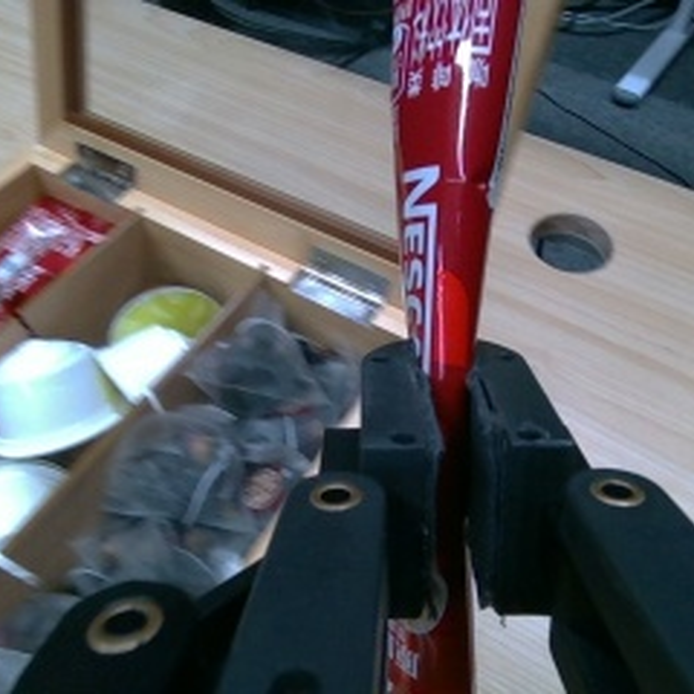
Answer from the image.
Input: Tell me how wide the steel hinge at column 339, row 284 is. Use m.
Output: around 0.019 m
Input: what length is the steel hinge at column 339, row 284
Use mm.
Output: around 35 mm
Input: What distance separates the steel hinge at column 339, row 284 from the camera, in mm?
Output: around 255 mm
